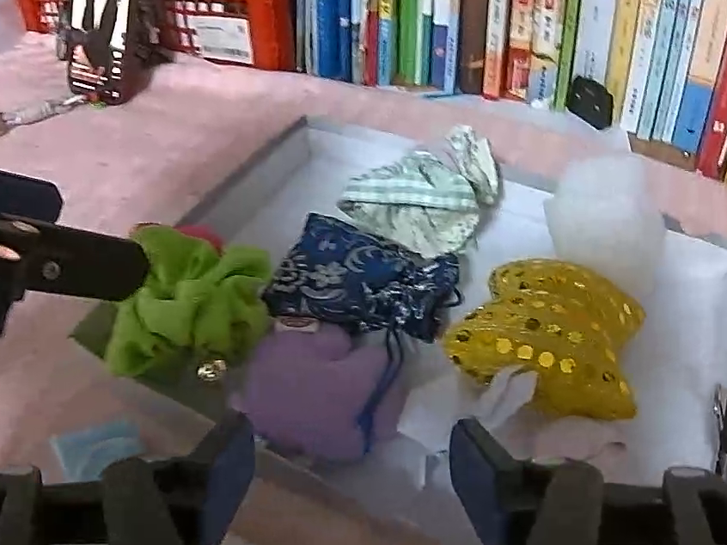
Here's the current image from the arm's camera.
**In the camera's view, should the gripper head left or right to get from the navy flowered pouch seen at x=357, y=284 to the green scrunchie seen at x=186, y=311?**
left

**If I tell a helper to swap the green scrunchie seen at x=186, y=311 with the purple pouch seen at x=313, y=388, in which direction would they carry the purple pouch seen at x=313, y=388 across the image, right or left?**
left

